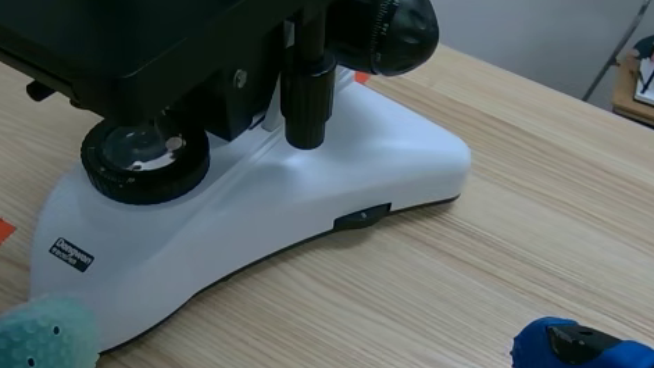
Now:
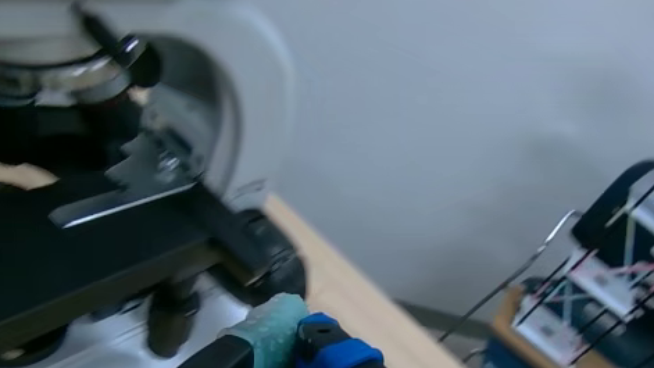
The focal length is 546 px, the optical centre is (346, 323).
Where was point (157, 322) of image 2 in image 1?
[292, 98]
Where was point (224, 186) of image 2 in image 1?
out of view
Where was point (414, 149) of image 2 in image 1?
out of view
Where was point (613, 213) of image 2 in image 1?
out of view
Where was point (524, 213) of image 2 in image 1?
out of view
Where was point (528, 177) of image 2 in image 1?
out of view
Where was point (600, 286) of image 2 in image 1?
out of view
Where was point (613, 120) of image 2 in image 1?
out of view
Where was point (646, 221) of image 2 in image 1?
out of view
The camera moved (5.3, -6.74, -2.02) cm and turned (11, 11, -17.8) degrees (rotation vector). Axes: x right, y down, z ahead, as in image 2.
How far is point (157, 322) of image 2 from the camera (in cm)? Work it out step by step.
Same point in image 1: (292, 98)
Lens distortion: small
Without the rotation = (292, 98) rotated by (-11, -11, 17.8) degrees = (245, 186)
Shift in y = 186 - 322 = -136 px
Pixels from centre = 186 - 323 = -137 px
Depth = (focal length · move down - pixels from centre · move ahead) / shift = (546 · (-6.74) - (-137) · (-2.02)) / (-136) = (-3680.04 - 276.74) / (-136) = -3956.78 / (-136) = 29.1 cm
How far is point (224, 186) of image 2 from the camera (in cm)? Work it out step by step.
Same point in image 1: out of view, so can't triangulate
Depth ≈ 30.2 cm
